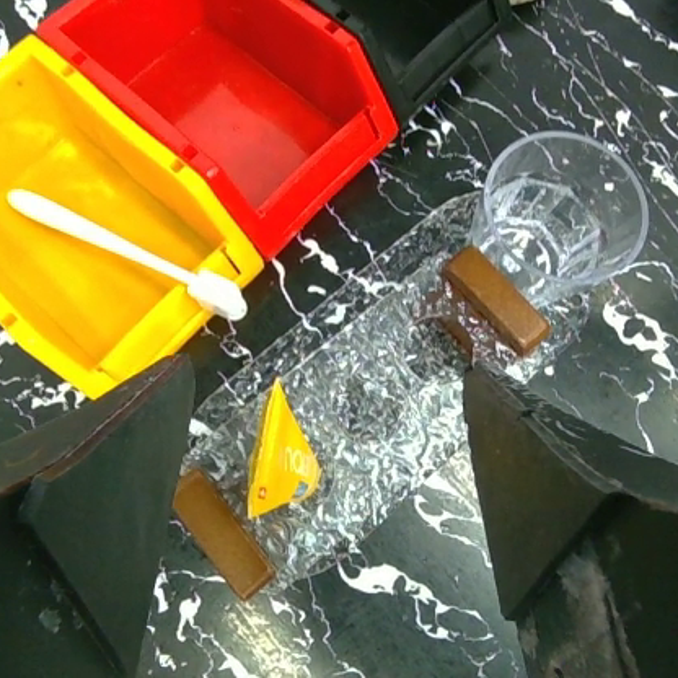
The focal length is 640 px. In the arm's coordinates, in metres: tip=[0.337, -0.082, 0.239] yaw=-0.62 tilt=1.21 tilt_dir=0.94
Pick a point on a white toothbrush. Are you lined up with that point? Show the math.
White toothbrush: at (212, 290)
Spot straight below the gripper: (322, 448)
Gap right in the image ≈ -0.059 m
Gap up in the image ≈ 0.082 m
Image right, in the arm's axes = (cos(yaw), sin(yaw)) = (cos(-0.62), sin(-0.62)) = (0.814, -0.581)
Image up, in the arm's axes = (-sin(yaw), cos(yaw)) = (0.581, 0.814)
Move = gap right × image right + gap up × image up = -0.059 × (0.814, -0.581) + 0.082 × (0.581, 0.814) = (0.000, 0.101) m
Goal = tip + move = (0.337, -0.082) + (0.000, 0.101) = (0.337, 0.019) m
Distance to move = √(0.000² + 0.101²) = 0.101 m
Lined up (within 0.02 m)? 0.101 ≥ 0.02, so no
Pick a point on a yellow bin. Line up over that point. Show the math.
Yellow bin: at (31, 127)
Spot straight below the gripper: (322, 448)
Gap right in the image ≈ -0.182 m
Gap up in the image ≈ 0.195 m
Image right, in the arm's axes = (cos(yaw), sin(yaw)) = (cos(-0.62), sin(-0.62)) = (0.814, -0.581)
Image up, in the arm's axes = (-sin(yaw), cos(yaw)) = (0.581, 0.814)
Move = gap right × image right + gap up × image up = -0.182 × (0.814, -0.581) + 0.195 × (0.581, 0.814) = (-0.035, 0.264) m
Goal = tip + move = (0.337, -0.082) + (-0.035, 0.264) = (0.302, 0.182) m
Distance to move = √((-0.035)² + 0.264²) = 0.266 m
Lined up before the move (within 0.02 m)? 0.266 ≥ 0.02, so no
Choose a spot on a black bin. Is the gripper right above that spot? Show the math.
Black bin: at (419, 22)
Spot straight below the gripper: (322, 448)
Gap right in the image ≈ 0.066 m
Gap up in the image ≈ 0.308 m
Image right, in the arm's axes = (cos(yaw), sin(yaw)) = (cos(-0.62), sin(-0.62)) = (0.814, -0.581)
Image up, in the arm's axes = (-sin(yaw), cos(yaw)) = (0.581, 0.814)
Move = gap right × image right + gap up × image up = 0.066 × (0.814, -0.581) + 0.308 × (0.581, 0.814) = (0.233, 0.212) m
Goal = tip + move = (0.337, -0.082) + (0.233, 0.212) = (0.570, 0.130) m
Distance to move = √(0.233² + 0.212²) = 0.315 m
Lined up (within 0.02 m)? 0.315 ≥ 0.02, so no
